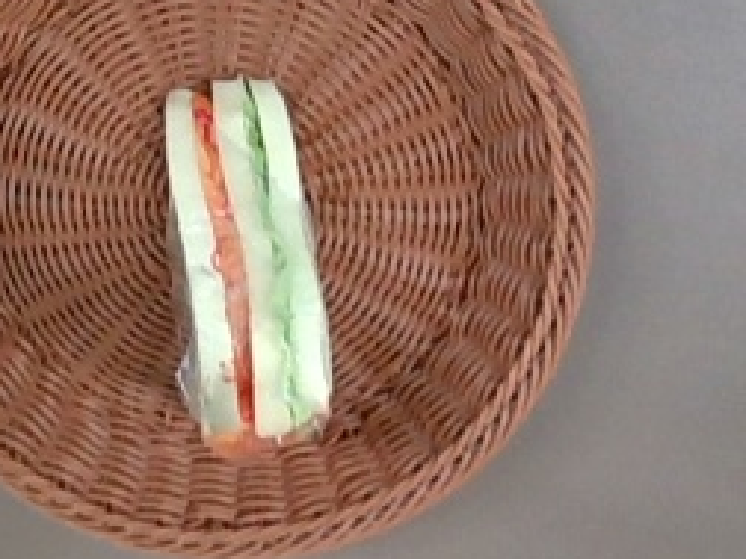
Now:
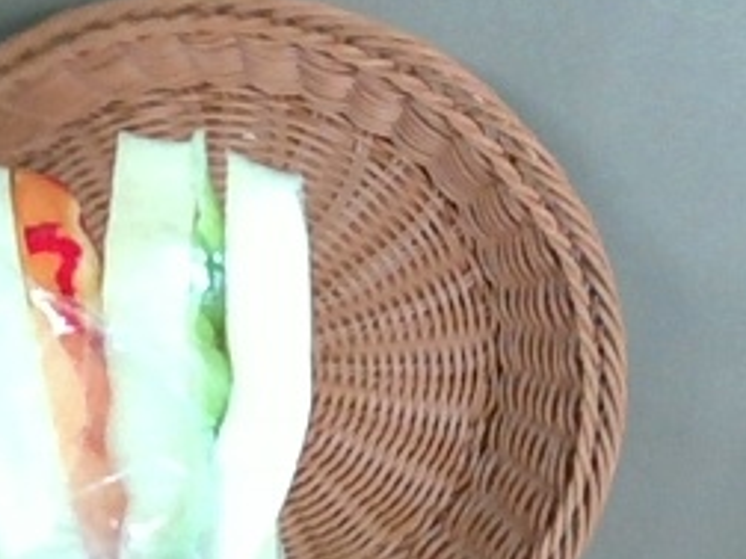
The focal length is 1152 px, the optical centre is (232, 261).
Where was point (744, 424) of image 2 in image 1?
[704, 292]
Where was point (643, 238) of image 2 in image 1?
[619, 108]
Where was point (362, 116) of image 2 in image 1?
out of view
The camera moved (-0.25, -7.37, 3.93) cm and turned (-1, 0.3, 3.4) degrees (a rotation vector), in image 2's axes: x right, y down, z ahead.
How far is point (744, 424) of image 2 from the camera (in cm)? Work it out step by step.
Match in image 1: (704, 292)
Lens distortion: small
Without the rotation = (704, 292) rotated by (1, -0.3, -3.4) degrees = (697, 244)
Disparity in y = 244 - 424 = -180 px
Pixels from centre = 244 - 261 = -17 px
Depth = (focal length · move down - pixels from centre · move ahead) / disparity = (1152 · (-7.37) - (-17) · 3.93) / (-180) = (-8490.24 - (-66.81)) / (-180) = -8423.43 / (-180) = 46.8 cm
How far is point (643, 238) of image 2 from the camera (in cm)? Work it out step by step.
Match in image 1: (619, 108)
Lens distortion: small
Without the rotation = (619, 108) rotated by (1, -0.3, -3.4) degrees = (603, 65)
Disparity in y = 65 - 238 = -173 px
Pixels from centre = 65 - 261 = -196 px
Depth = (focal length · move down - pixels from centre · move ahead) / disparity = (1152 · (-7.37) - (-196) · 3.93) / (-173) = (-8490.24 - (-770.28)) / (-173) = -7719.96 / (-173) = 44.6 cm
